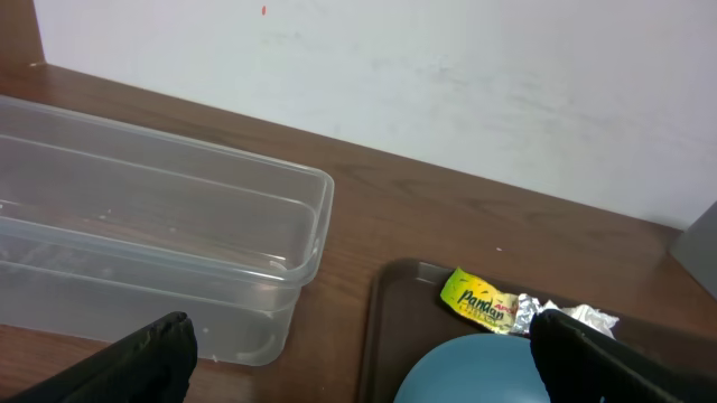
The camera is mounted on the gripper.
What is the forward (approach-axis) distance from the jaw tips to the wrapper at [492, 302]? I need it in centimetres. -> About 18.8 centimetres along the axis.
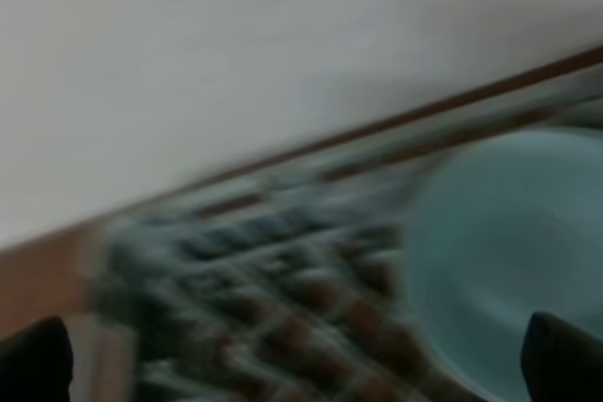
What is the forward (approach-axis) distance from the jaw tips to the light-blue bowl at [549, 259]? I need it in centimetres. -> About 17.9 centimetres along the axis.
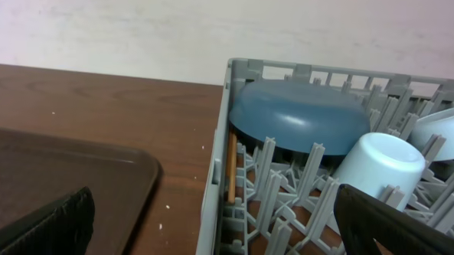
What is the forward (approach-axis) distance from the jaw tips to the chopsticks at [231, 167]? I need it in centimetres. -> About 19.8 centimetres along the axis.
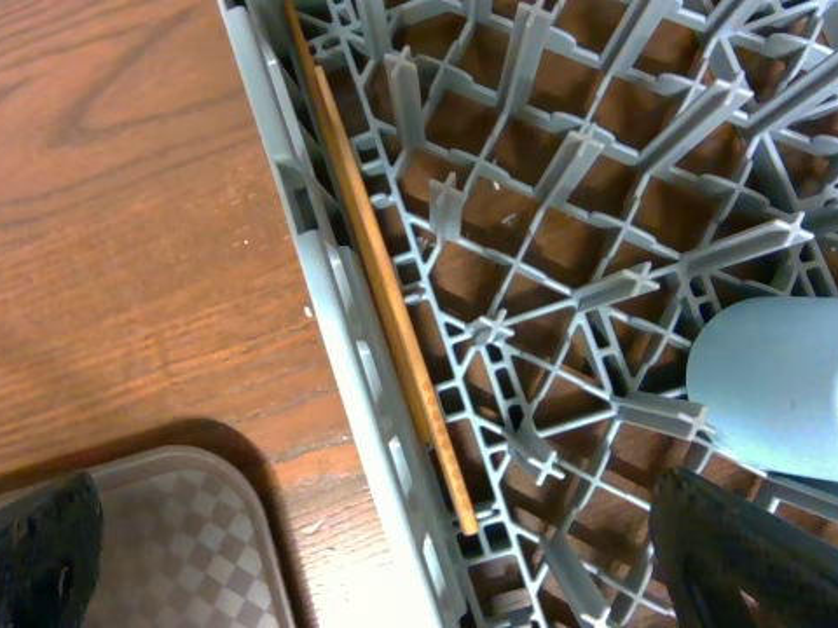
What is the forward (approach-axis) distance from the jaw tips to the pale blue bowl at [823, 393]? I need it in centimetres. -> About 8.0 centimetres along the axis.
